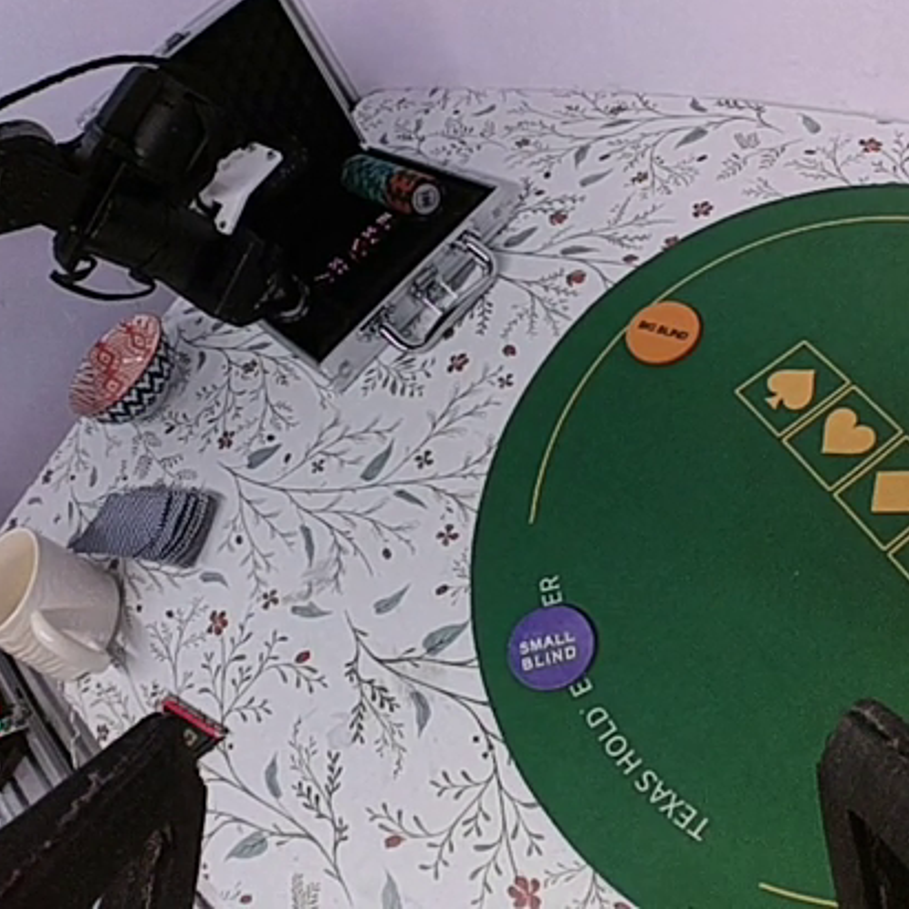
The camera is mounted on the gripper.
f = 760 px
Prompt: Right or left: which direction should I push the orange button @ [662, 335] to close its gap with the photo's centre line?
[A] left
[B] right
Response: A

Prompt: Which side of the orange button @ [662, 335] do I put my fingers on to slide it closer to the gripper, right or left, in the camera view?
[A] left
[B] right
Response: B

